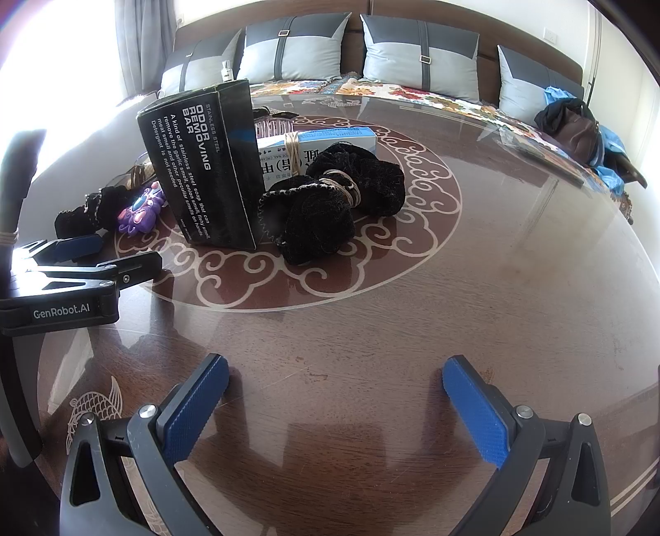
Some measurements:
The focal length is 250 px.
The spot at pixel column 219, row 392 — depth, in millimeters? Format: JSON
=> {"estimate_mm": 97}
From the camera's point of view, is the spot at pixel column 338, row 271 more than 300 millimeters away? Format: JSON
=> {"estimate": false}
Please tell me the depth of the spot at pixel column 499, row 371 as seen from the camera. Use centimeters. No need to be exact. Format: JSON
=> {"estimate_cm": 11}
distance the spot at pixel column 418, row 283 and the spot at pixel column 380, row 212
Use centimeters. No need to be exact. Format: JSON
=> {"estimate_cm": 5}
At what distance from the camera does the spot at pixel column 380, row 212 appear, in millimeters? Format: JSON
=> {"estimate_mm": 163}
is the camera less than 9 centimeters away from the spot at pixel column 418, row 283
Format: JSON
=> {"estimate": false}
